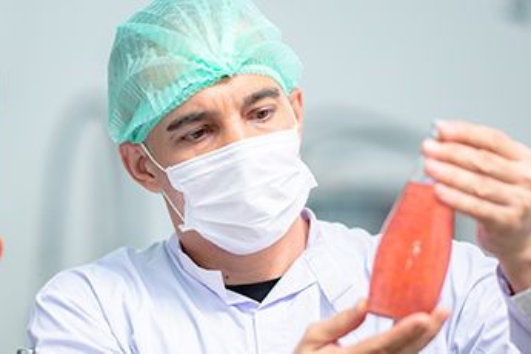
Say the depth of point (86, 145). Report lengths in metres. ~1.974 m
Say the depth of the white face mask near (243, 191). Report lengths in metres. ~1.449 m
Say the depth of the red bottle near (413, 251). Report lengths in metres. ~1.156 m
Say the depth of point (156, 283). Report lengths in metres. ~1.576 m
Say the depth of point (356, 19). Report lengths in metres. ~2.160 m
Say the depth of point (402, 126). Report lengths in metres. ~2.174 m
